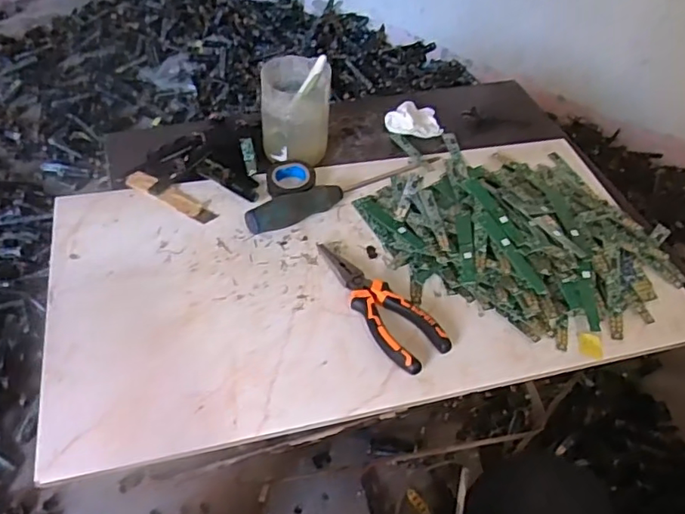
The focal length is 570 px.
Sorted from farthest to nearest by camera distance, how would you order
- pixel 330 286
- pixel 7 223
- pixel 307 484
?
pixel 7 223, pixel 307 484, pixel 330 286

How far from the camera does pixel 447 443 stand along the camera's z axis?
0.896 meters

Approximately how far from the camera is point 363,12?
1.430m

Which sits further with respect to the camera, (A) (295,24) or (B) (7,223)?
(A) (295,24)

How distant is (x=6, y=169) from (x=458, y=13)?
102.7 centimetres

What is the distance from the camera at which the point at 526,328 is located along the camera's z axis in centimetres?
51.6

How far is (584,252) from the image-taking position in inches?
21.17

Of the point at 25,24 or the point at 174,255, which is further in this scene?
the point at 25,24

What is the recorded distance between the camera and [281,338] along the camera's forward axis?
0.491 metres

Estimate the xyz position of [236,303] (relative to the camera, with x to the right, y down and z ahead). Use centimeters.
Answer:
(-9.4, 4.1, 51.0)

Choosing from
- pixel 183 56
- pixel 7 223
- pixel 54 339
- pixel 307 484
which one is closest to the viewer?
pixel 54 339

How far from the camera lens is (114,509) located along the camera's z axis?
0.796 m

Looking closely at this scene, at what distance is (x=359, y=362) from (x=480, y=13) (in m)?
1.058

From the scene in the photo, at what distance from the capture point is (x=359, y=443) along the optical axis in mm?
890

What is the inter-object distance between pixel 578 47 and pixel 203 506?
111.5cm

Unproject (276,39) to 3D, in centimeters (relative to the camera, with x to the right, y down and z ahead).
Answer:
(-16.8, -55.4, 146.0)

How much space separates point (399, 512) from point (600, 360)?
447mm

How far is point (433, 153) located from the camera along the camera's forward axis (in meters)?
0.679

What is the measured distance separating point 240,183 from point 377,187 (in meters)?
0.146

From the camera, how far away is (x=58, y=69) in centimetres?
135.2

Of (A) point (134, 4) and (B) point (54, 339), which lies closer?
(B) point (54, 339)

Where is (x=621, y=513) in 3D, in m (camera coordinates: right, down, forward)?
(0.380, 0.349, 0.777)

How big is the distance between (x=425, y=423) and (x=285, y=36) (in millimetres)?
1018
